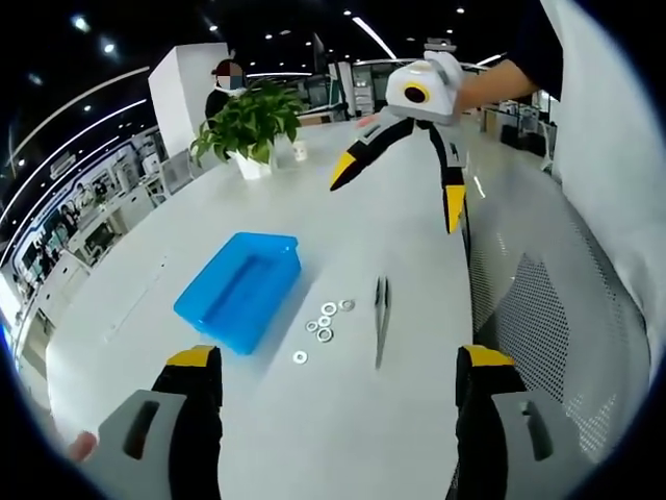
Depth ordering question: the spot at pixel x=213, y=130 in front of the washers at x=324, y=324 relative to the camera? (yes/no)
no
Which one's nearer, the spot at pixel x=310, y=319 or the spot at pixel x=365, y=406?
the spot at pixel x=365, y=406
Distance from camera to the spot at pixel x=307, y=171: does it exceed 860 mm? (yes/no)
no
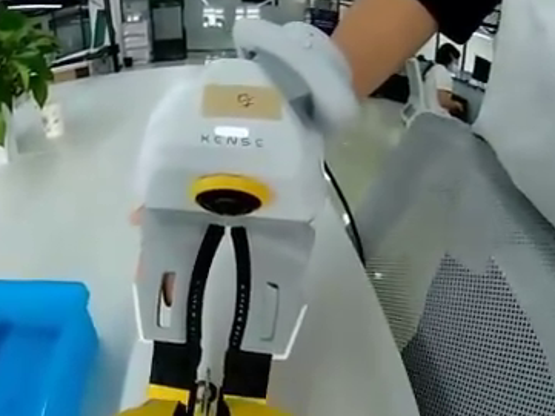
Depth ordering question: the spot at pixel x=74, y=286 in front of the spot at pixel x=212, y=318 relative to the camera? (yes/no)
yes
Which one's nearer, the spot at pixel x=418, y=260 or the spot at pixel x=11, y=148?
the spot at pixel x=418, y=260
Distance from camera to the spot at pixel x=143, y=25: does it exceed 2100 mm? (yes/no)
yes
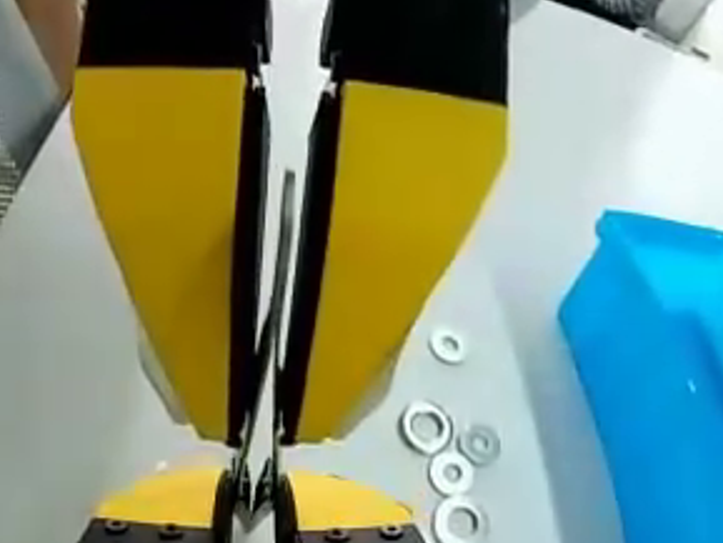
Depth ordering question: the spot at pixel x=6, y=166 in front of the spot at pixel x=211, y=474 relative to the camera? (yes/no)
no
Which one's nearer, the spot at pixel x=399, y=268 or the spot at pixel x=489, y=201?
the spot at pixel x=399, y=268
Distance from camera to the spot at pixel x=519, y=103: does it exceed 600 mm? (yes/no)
no
